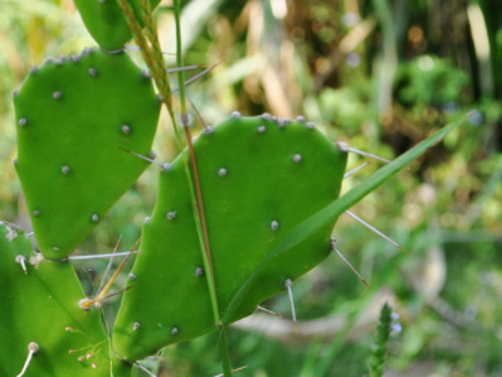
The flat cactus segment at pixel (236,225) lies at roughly 694 mm from the camera.
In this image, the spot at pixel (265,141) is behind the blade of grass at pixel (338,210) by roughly 102 mm.
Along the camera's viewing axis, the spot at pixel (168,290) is 711 mm out.
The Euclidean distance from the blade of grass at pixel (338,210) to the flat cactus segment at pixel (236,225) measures 113 mm.
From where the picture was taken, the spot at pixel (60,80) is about 697 mm away.
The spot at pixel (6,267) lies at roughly 729 mm from the camera.
